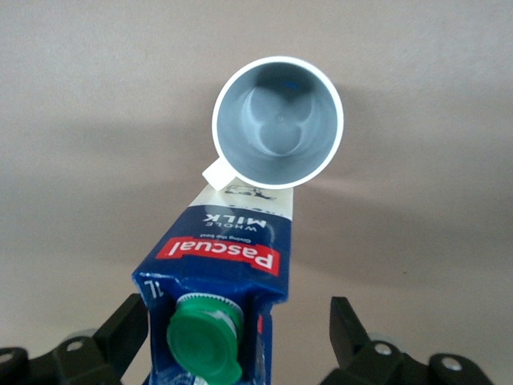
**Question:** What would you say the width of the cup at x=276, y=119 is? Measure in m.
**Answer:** That'd be about 0.080 metres.

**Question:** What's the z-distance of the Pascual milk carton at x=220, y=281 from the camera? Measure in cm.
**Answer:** The depth is 12.2 centimetres.

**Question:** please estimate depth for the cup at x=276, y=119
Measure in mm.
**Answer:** Roughly 277 millimetres from the viewpoint.

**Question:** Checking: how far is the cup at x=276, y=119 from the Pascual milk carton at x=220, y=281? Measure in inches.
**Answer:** The distance is about 7.4 inches.

